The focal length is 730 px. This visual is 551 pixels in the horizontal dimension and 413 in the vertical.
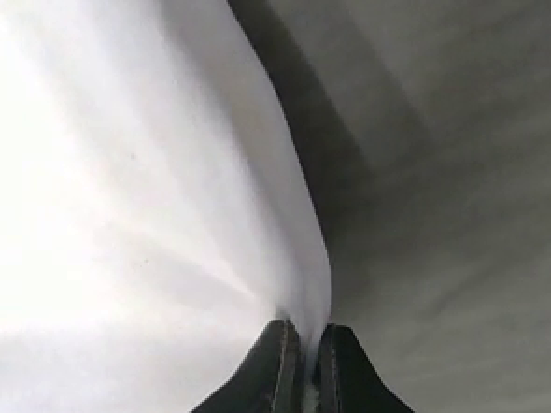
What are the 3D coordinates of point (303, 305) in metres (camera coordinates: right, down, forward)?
(0.006, 0.021, 0.152)

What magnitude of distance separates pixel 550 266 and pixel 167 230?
84 millimetres

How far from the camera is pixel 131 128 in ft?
0.519

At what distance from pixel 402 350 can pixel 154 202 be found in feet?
0.235

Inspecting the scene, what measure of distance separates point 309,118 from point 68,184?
0.196ft

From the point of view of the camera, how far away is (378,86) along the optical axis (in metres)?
0.149

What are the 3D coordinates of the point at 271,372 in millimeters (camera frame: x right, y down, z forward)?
(0, 25, 110)

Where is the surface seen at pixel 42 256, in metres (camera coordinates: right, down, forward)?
(-0.059, 0.013, 0.190)

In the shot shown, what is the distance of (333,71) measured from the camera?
152 millimetres

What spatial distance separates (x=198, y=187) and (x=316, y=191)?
0.029 meters

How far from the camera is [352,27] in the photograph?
0.146 metres

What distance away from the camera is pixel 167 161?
15.7 cm

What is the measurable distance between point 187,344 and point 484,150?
0.083m

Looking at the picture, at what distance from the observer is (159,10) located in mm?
144

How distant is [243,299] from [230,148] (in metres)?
0.036

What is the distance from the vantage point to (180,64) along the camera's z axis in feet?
0.480

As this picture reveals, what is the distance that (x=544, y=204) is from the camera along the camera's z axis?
0.477ft

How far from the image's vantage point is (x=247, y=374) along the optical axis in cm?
10.9
